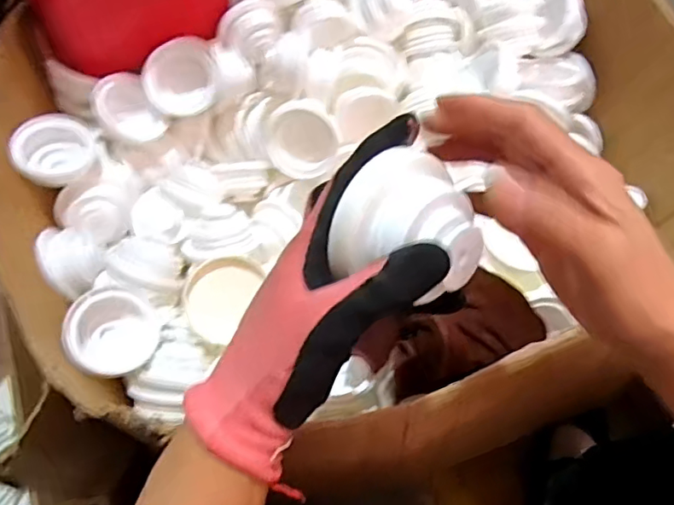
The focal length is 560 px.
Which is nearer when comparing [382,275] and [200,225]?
[382,275]

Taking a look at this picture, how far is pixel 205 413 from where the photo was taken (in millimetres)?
248

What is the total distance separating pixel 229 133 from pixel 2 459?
370mm

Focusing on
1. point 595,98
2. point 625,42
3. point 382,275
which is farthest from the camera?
point 595,98

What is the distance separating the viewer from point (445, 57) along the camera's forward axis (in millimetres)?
624

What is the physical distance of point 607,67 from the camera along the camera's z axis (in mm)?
615

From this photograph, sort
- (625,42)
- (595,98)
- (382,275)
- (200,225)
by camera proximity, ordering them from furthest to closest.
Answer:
(595,98) → (625,42) → (200,225) → (382,275)

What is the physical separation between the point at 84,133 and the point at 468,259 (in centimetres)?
43.9

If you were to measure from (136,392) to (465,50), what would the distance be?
483mm

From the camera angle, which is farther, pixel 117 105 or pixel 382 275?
pixel 117 105

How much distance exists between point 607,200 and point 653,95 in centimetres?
40.8

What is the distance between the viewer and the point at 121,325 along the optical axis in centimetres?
50.3

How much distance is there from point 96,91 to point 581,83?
0.51 metres

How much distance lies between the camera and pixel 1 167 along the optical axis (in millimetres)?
513

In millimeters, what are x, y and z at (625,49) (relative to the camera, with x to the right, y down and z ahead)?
(299, -211, 583)

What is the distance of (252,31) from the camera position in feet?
1.92

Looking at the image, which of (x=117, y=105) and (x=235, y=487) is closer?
(x=235, y=487)

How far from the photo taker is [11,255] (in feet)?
1.68

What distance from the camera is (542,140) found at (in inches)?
10.23

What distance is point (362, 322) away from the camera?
0.25m

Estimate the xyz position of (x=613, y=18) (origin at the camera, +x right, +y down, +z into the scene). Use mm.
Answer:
(288, -244, 585)

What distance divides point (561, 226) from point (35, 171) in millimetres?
486

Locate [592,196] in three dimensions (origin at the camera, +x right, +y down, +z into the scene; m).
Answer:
(0.111, -0.024, 0.245)
